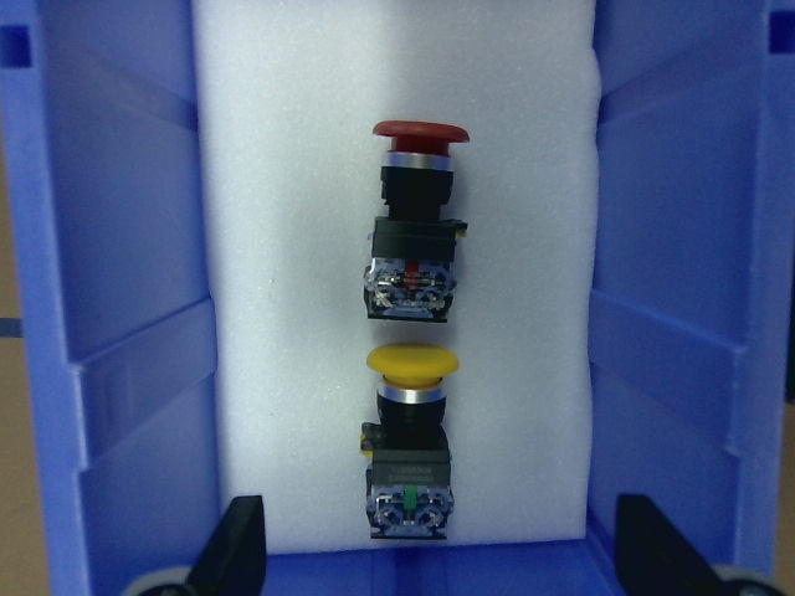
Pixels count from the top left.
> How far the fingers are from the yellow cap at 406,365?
80 millimetres
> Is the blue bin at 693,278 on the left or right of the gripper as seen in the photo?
Right
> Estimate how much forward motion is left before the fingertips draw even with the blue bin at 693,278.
24 millimetres
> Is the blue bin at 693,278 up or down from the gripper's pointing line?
Up
